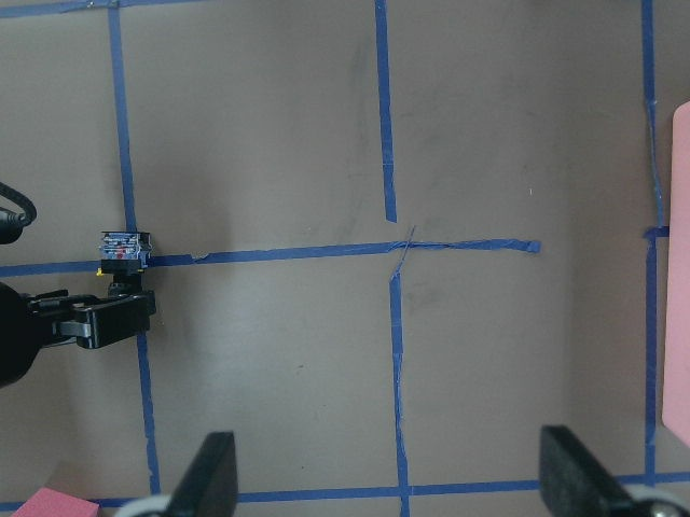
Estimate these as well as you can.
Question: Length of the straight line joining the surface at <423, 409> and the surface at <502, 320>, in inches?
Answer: Approximately 4.5 inches.

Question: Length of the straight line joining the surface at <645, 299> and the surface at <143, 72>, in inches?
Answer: Approximately 19.8 inches.

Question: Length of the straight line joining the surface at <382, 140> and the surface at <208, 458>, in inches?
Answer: Approximately 14.5 inches.

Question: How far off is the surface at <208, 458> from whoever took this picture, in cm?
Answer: It's 12.8 centimeters away.

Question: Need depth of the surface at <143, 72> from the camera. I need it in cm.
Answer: I'd say 45.3 centimeters.

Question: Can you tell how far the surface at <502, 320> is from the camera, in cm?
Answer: Approximately 46.5 centimeters.

